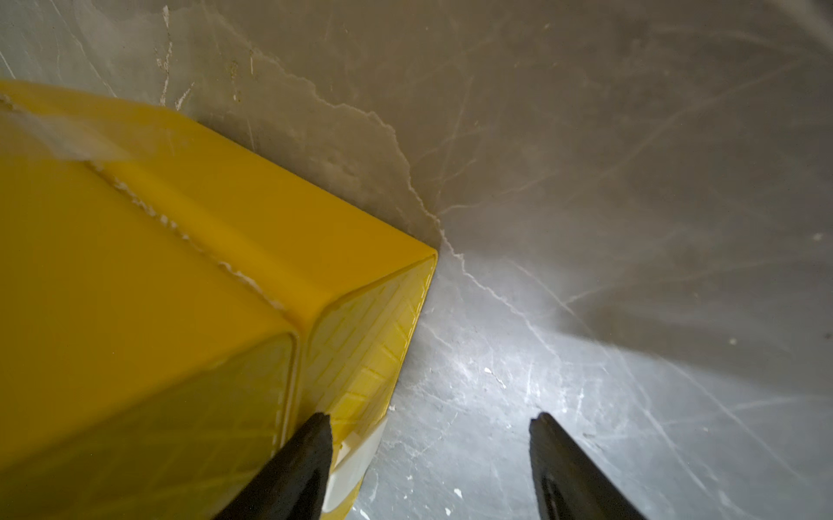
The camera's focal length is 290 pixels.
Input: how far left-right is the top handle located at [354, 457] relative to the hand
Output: 3.5 cm left
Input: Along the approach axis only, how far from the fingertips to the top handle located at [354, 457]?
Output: 2.7 cm
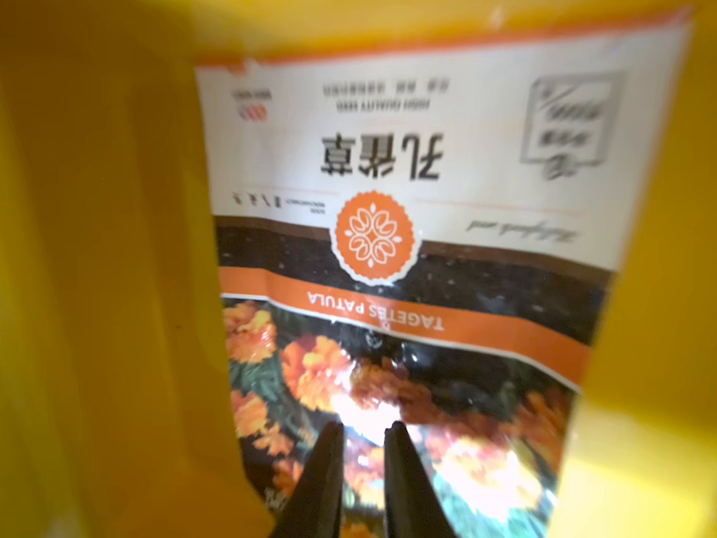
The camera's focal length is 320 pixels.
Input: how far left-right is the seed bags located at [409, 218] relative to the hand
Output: 1.5 cm right
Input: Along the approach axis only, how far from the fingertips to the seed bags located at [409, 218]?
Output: 2.0 cm
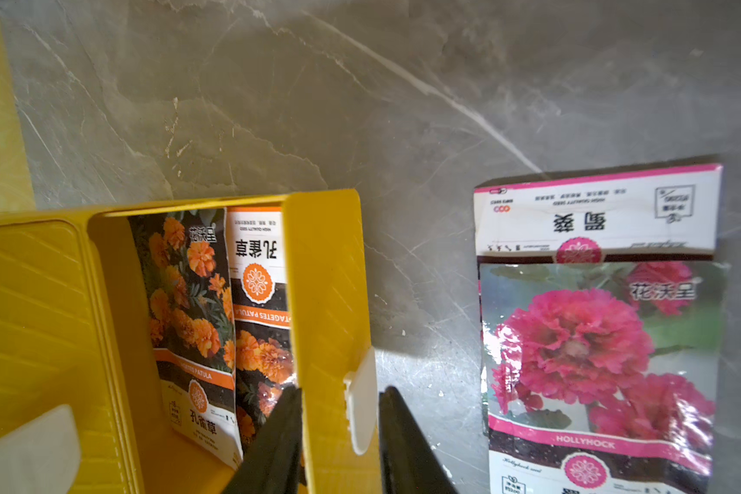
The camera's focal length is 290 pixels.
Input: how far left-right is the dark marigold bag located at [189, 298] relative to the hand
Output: 10.5 cm left
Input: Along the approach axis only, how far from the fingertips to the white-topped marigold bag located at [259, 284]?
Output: 8.7 cm
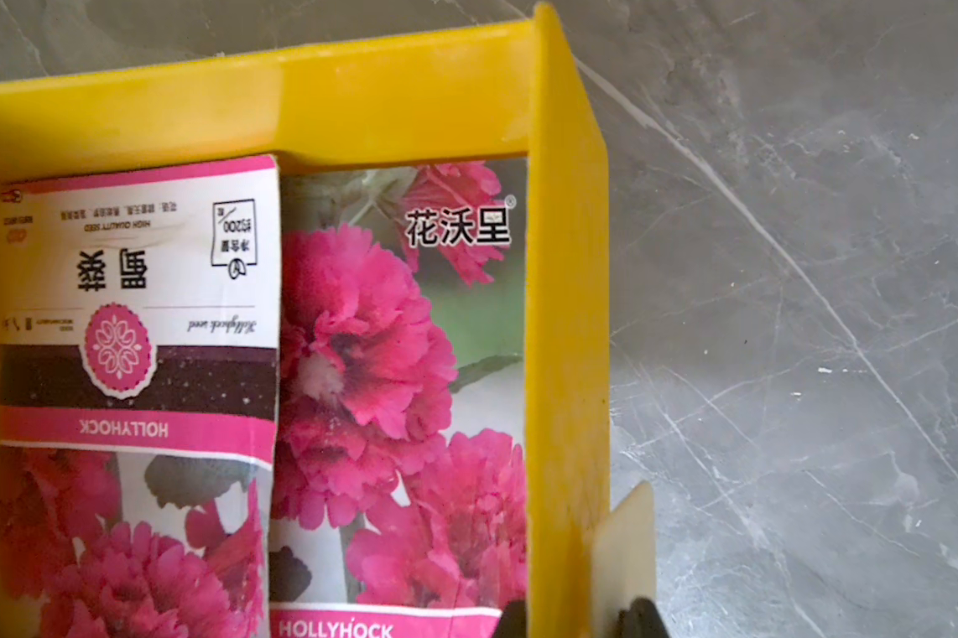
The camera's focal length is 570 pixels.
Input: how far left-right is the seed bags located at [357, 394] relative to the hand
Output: 5.8 cm left
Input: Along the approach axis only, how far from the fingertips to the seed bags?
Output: 6.7 cm
